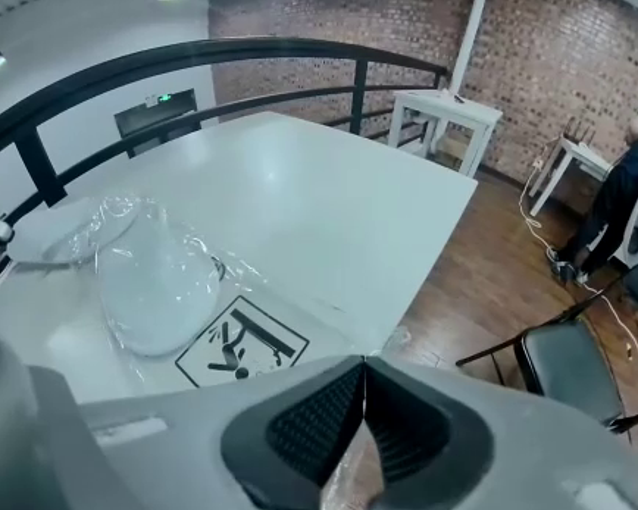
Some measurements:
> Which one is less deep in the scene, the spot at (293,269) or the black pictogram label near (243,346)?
The black pictogram label near (243,346).
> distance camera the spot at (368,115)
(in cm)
125 centimetres.
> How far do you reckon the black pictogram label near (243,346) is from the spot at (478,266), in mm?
1422 millimetres.
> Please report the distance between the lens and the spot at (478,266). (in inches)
45 inches.
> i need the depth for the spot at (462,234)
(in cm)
133 centimetres.
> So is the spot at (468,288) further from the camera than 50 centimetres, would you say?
Yep.
